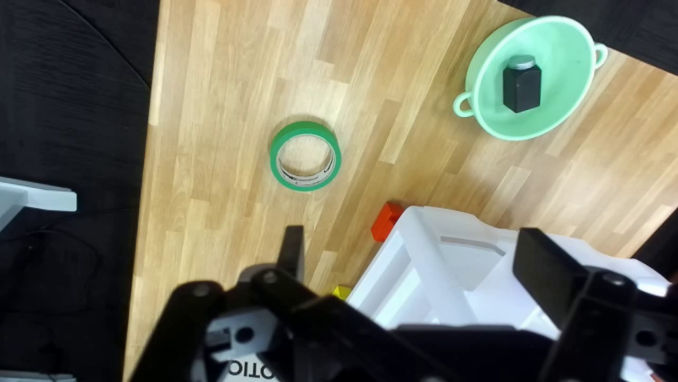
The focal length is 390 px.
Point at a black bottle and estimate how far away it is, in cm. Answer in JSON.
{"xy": [522, 88], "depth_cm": 51.2}
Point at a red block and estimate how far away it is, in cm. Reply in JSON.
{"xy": [386, 221], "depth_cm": 62.4}
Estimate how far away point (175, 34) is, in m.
0.458
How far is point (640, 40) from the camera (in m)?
1.384
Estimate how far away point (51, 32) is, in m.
1.103
